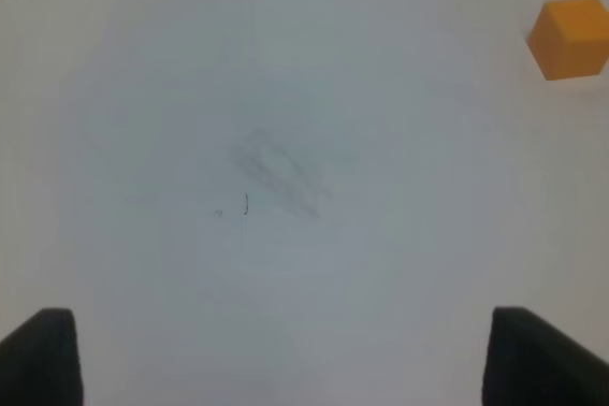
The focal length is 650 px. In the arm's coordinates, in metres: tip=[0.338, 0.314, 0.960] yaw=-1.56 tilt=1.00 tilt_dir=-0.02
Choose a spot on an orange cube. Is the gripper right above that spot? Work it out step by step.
Orange cube: at (569, 37)
Spot straight below the gripper: below the image
Gap right in the image ≈ 0.209 m
Gap up in the image ≈ 0.275 m
Image right, in the arm's axes = (cos(yaw), sin(yaw)) = (cos(-1.56), sin(-1.56)) = (0.011, -1.000)
Image up, in the arm's axes = (-sin(yaw), cos(yaw)) = (1.000, 0.011)
Move = gap right × image right + gap up × image up = 0.209 × (0.011, -1.000) + 0.275 × (1.000, 0.011) = (0.277, -0.206) m
New position = tip + move = (0.338, 0.314) + (0.277, -0.206) = (0.615, 0.108) m
Distance to move = √(0.277² + (-0.206)²) = 0.345 m
Lined up (within 0.02 m)? 0.345 ≥ 0.02, so no
